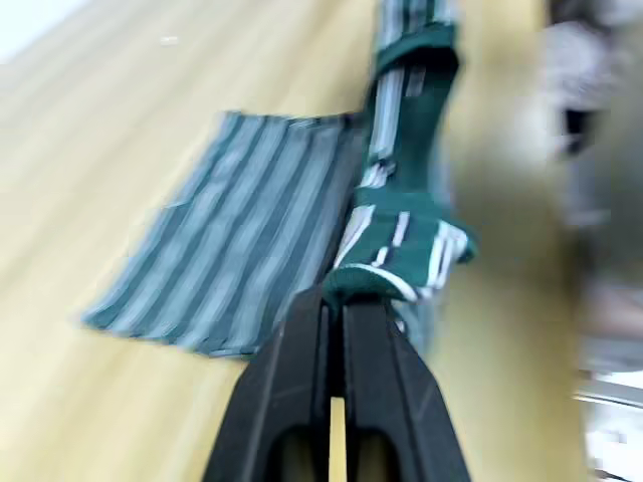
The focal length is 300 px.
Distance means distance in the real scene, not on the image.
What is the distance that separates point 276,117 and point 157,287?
246 millimetres

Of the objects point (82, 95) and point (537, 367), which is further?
point (82, 95)

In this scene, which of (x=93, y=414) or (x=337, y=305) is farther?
(x=93, y=414)

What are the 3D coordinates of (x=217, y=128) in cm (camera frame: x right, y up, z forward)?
(-13.8, 16.8, 38.4)

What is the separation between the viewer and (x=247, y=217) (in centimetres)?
29.8

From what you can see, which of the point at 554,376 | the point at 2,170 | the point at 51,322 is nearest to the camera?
the point at 554,376

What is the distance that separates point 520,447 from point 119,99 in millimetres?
610

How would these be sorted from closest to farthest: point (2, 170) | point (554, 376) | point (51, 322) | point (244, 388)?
point (244, 388) → point (554, 376) → point (51, 322) → point (2, 170)

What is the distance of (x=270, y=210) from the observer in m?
0.300

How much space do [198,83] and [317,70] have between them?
17.6 cm

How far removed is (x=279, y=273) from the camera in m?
0.258

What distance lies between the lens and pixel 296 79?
425 millimetres

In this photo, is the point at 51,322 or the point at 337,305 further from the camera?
the point at 51,322

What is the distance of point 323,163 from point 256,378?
0.959 ft

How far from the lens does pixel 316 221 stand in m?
0.283

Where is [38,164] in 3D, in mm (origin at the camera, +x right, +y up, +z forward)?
(-378, 128, 396)

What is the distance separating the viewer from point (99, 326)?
25.4cm

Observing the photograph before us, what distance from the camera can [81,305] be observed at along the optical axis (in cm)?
27.0

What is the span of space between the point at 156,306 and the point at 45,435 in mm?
114

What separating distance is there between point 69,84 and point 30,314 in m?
0.434

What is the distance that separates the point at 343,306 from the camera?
0.078m

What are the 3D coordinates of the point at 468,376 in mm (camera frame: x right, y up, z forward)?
(96, -78, 207)

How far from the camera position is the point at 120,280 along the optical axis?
0.277 m
